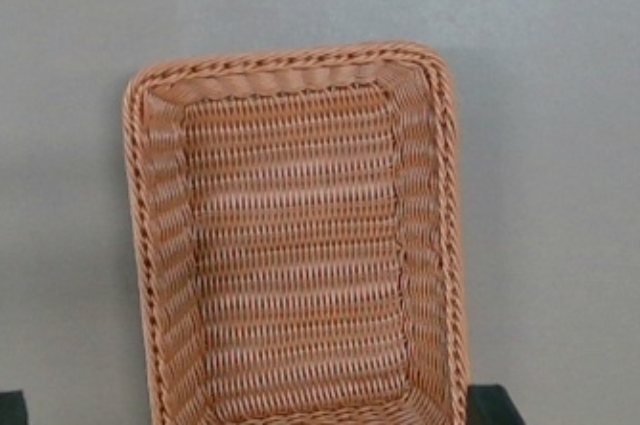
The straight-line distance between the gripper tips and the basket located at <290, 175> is 44.4 cm.
